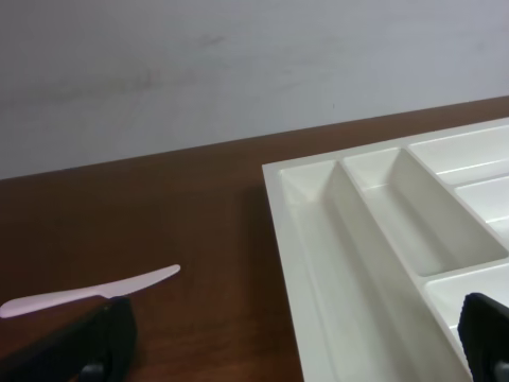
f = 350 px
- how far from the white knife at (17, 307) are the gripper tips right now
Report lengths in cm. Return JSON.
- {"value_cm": 37.9}
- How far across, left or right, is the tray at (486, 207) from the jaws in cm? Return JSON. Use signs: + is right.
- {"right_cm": 19.3}
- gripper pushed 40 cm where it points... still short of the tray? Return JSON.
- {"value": false}
